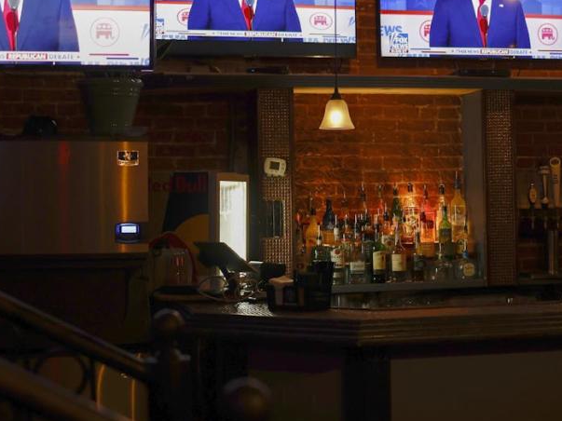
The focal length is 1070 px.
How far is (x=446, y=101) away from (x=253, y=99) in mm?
1346

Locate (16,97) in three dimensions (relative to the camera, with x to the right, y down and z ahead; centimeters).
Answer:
(-159, -68, 659)

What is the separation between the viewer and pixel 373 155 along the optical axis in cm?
699

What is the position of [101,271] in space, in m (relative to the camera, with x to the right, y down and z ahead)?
(-0.86, 0.29, 5.24)

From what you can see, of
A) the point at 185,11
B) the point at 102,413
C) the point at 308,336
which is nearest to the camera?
the point at 102,413

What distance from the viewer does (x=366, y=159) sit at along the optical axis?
22.9 ft

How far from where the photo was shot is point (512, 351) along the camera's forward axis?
422 cm

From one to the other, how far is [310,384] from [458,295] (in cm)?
266

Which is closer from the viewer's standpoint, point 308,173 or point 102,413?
point 102,413

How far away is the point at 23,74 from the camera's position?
22.0 feet

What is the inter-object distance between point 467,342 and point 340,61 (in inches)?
118

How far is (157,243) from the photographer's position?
19.1 feet

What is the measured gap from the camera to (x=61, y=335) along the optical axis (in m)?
3.02

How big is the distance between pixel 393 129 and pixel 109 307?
2546 millimetres

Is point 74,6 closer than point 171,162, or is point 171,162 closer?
point 74,6

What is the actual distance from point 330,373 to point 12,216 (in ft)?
6.09

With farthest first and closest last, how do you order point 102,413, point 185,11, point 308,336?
point 185,11 > point 308,336 > point 102,413

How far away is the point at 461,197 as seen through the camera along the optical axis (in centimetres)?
693

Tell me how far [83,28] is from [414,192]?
9.44 ft

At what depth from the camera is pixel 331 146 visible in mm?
6934

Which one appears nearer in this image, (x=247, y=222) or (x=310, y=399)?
(x=310, y=399)

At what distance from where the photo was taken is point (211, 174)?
5968 millimetres

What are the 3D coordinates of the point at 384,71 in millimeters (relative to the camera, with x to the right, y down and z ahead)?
(661, -890, 6803)
